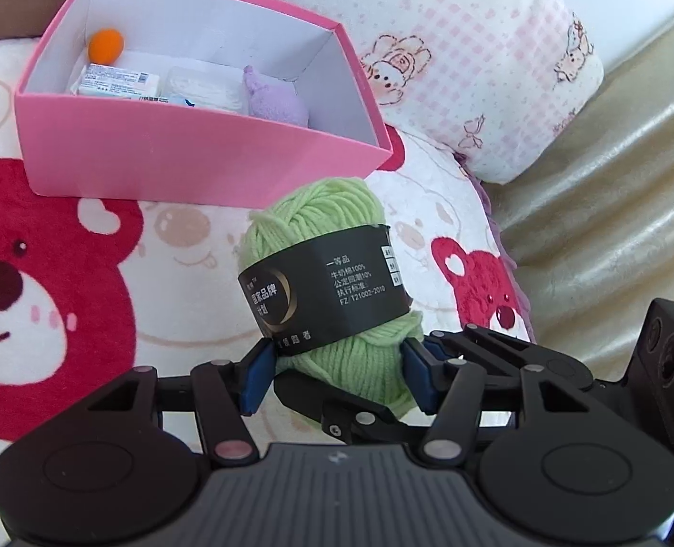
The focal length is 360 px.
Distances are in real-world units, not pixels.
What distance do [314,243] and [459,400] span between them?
85 mm

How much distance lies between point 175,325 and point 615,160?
91.4cm

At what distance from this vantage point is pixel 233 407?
78 millimetres

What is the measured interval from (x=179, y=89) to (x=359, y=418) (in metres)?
0.32

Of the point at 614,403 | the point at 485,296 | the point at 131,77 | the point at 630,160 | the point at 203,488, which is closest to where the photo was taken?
the point at 203,488

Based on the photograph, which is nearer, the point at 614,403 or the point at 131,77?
the point at 614,403

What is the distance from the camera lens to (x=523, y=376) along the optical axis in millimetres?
89

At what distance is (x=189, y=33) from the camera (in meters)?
0.30

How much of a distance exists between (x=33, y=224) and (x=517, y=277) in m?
0.92

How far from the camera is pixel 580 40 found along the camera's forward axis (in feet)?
1.33

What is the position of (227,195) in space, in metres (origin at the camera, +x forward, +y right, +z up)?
(0.286, -0.093, 0.066)

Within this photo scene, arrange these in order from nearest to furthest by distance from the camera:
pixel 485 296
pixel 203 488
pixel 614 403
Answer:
1. pixel 203 488
2. pixel 614 403
3. pixel 485 296

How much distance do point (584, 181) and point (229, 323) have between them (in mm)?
843

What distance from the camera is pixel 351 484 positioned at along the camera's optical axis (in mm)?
53

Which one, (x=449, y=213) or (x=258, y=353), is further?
(x=449, y=213)

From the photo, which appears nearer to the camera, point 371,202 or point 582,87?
point 371,202

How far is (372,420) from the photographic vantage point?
0.395ft

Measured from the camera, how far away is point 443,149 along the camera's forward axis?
0.58 meters

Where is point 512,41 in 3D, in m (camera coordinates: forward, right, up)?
(0.404, 0.268, 0.349)

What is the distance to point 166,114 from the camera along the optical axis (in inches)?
7.07

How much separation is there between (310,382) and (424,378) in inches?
1.95

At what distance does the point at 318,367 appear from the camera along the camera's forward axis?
14.3 centimetres

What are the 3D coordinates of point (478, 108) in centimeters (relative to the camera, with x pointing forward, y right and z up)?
(51.3, 23.6, 27.3)
